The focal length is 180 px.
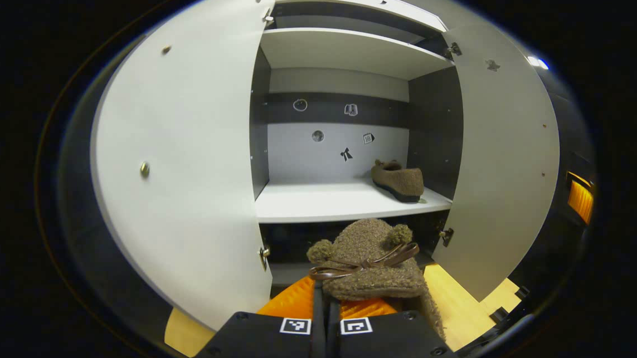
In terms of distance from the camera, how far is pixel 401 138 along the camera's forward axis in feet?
1.939

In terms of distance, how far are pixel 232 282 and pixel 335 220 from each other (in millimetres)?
232

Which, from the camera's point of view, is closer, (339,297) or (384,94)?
(339,297)

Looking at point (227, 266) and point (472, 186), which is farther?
point (472, 186)

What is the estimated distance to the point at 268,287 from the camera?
12.36 inches

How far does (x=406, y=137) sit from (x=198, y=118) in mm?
645

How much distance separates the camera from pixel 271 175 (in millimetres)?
599

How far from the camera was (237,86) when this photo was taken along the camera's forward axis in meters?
0.212

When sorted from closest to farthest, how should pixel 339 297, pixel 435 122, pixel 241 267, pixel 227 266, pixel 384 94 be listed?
pixel 339 297 < pixel 227 266 < pixel 241 267 < pixel 435 122 < pixel 384 94

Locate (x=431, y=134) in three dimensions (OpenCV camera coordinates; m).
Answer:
(0.348, -0.165, 0.462)

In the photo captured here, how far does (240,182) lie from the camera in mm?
253

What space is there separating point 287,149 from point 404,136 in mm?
427

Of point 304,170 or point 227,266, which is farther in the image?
point 304,170

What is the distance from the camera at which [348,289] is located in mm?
86

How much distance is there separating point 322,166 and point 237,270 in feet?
1.531

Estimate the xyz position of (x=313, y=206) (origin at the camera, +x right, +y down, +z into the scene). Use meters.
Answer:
(-0.011, 0.067, 0.375)

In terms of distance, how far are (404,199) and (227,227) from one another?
378 mm

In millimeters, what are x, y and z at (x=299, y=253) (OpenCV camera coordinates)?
(-58, 248, 480)

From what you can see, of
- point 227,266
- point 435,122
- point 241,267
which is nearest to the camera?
point 227,266

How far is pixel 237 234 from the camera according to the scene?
221 mm

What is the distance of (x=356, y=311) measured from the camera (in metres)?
0.072

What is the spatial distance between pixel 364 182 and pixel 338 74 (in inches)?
17.16

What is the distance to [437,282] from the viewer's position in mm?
421
